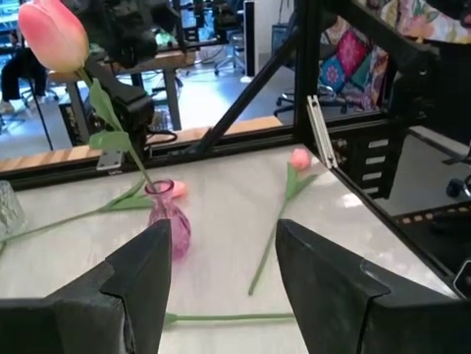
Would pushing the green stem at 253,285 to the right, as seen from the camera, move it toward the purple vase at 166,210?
no
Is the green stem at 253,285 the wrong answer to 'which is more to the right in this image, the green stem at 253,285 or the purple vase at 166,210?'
no
